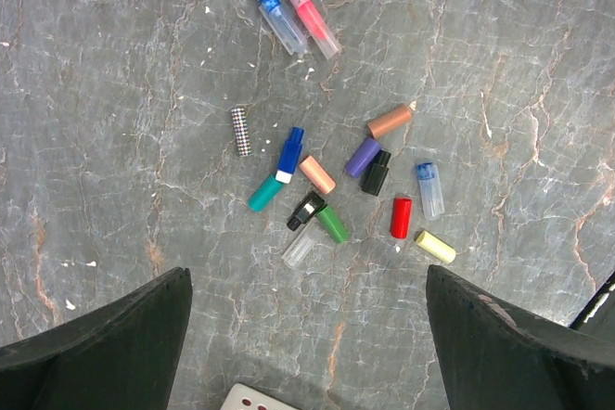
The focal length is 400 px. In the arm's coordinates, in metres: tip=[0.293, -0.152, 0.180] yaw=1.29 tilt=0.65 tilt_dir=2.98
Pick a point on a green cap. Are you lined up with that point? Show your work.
Green cap: pixel (331, 223)
Going straight down, the gripper lands at: (328, 195)
Gap right in the picture ≈ 0.002 m
Gap up in the picture ≈ -0.019 m
Picture right, in the arm's axes = (cos(yaw), sin(yaw)) = (cos(1.29), sin(1.29)) = (0.277, 0.961)
Picture up, in the arm's axes = (-sin(yaw), cos(yaw)) = (-0.961, 0.277)
Move = gap right · picture right + gap up · picture up = 0.002 · (0.277, 0.961) + (-0.019) · (-0.961, 0.277) = (0.019, -0.003) m
New position = tip + move = (0.293, -0.152) + (0.019, -0.003) = (0.312, -0.155) m
Length of the move = √(0.019² + (-0.003)²) = 0.019 m
Lined up (within 0.02 m)? 0.019 < 0.02, so yes
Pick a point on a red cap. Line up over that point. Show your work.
Red cap: pixel (403, 203)
Going straight down, the gripper lands at: (328, 195)
Gap right in the picture ≈ 0.056 m
Gap up in the picture ≈ -0.005 m
Picture right, in the arm's axes = (cos(yaw), sin(yaw)) = (cos(1.29), sin(1.29)) = (0.277, 0.961)
Picture up, in the arm's axes = (-sin(yaw), cos(yaw)) = (-0.961, 0.277)
Move = gap right · picture right + gap up · picture up = 0.056 · (0.277, 0.961) + (-0.005) · (-0.961, 0.277) = (0.020, 0.052) m
New position = tip + move = (0.293, -0.152) + (0.020, 0.052) = (0.313, -0.100) m
Length of the move = √(0.020² + 0.052²) = 0.056 m
Lined up before the move (within 0.02 m)? 0.056 ≥ 0.02, so no
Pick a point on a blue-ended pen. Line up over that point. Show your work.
Blue-ended pen: pixel (293, 46)
Going straight down, the gripper lands at: (328, 195)
Gap right in the picture ≈ -0.025 m
Gap up in the picture ≈ 0.107 m
Picture right, in the arm's axes = (cos(yaw), sin(yaw)) = (cos(1.29), sin(1.29)) = (0.277, 0.961)
Picture up, in the arm's axes = (-sin(yaw), cos(yaw)) = (-0.961, 0.277)
Move = gap right · picture right + gap up · picture up = -0.025 · (0.277, 0.961) + 0.107 · (-0.961, 0.277) = (-0.110, 0.006) m
New position = tip + move = (0.293, -0.152) + (-0.110, 0.006) = (0.183, -0.146) m
Length of the move = √((-0.110)² + 0.006²) = 0.110 m
Lined up before the move (within 0.02 m)? 0.110 ≥ 0.02, so no
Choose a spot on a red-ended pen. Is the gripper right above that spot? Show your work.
Red-ended pen: pixel (329, 42)
Going straight down, the gripper lands at: (328, 195)
Gap right in the picture ≈ 0.001 m
Gap up in the picture ≈ 0.109 m
Picture right, in the arm's axes = (cos(yaw), sin(yaw)) = (cos(1.29), sin(1.29)) = (0.277, 0.961)
Picture up, in the arm's axes = (-sin(yaw), cos(yaw)) = (-0.961, 0.277)
Move = gap right · picture right + gap up · picture up = 0.001 · (0.277, 0.961) + 0.109 · (-0.961, 0.277) = (-0.104, 0.031) m
New position = tip + move = (0.293, -0.152) + (-0.104, 0.031) = (0.189, -0.121) m
Length of the move = √((-0.104)² + 0.031²) = 0.109 m
Lined up (within 0.02 m)? 0.109 ≥ 0.02, so no
